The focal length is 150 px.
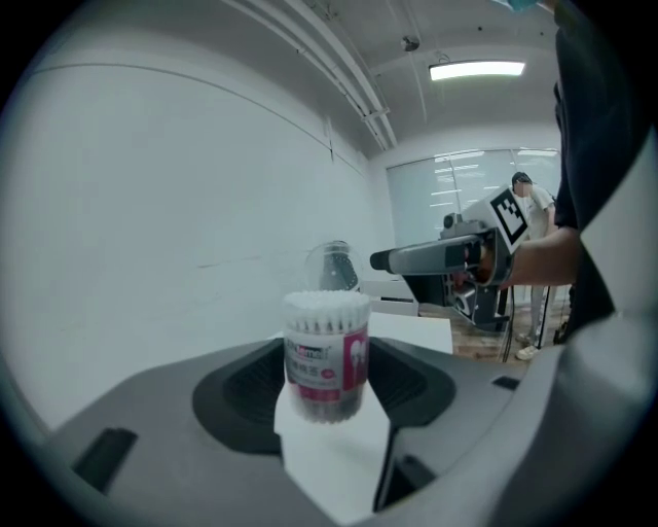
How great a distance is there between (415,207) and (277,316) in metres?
2.52

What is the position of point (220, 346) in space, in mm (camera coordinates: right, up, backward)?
(-502, -388, -589)

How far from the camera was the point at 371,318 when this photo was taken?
62.3cm

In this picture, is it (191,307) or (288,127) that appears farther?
(288,127)

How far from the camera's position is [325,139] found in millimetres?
1384

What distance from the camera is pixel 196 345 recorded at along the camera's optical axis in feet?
1.65

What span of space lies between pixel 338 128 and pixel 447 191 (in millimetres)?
1877

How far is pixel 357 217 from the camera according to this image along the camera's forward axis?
1866mm

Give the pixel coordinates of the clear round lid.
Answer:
(331, 266)

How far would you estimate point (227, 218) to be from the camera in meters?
0.66

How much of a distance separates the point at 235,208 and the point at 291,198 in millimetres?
416

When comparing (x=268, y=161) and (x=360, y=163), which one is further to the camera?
(x=360, y=163)

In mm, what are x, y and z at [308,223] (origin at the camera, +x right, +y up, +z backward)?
(-145, 299, -1146)

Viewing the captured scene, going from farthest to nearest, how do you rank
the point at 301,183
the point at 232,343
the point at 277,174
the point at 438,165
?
the point at 438,165 → the point at 301,183 → the point at 277,174 → the point at 232,343

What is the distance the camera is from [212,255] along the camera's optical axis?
1.970 feet

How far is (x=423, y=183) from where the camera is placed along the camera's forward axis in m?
2.11

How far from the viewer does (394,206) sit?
241.7 cm

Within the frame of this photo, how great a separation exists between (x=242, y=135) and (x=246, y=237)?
616 mm
